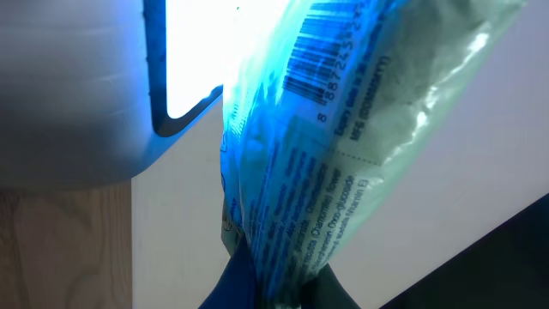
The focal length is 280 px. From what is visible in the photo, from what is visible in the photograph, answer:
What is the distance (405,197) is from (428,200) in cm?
2.1

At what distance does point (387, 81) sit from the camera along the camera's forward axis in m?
0.053

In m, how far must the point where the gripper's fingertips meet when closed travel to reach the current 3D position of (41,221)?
0.139

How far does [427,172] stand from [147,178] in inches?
9.72

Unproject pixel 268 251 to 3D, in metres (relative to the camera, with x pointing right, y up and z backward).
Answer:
(-0.001, -0.024, -0.069)

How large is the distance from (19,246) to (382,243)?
29.4cm

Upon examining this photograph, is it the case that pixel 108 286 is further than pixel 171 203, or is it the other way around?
pixel 108 286

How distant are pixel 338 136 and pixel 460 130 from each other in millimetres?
188

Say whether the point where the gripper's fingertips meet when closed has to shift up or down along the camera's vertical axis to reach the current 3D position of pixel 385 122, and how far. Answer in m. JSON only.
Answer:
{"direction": "up", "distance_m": 0.041}

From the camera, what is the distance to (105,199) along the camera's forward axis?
0.748ft

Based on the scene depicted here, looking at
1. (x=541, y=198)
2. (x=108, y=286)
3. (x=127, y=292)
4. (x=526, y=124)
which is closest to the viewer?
(x=526, y=124)

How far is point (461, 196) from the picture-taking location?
9.54 inches

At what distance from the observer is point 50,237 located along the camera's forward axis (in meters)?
0.165

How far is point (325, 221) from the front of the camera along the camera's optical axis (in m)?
0.062

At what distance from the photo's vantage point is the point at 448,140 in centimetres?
20.5

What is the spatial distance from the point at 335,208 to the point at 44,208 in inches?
6.52

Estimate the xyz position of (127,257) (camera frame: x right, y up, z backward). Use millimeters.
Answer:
(-181, -130, -345)

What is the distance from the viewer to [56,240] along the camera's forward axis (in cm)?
17.2

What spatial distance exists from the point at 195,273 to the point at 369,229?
23.8cm

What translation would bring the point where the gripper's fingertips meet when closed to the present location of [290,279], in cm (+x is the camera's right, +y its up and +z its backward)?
(0.5, 0.4, 2.7)

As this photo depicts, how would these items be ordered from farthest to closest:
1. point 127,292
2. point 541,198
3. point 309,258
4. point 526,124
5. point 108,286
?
point 127,292 → point 108,286 → point 541,198 → point 526,124 → point 309,258

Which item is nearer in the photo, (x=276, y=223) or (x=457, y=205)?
(x=276, y=223)

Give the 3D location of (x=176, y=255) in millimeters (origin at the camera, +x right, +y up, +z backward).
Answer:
(-119, -127, -344)

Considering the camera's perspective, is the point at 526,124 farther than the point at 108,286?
No

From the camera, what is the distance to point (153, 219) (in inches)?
11.87

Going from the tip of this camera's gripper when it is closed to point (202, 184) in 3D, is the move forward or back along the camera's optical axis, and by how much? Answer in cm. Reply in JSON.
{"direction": "forward", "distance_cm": 16.0}

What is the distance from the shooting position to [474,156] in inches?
8.41
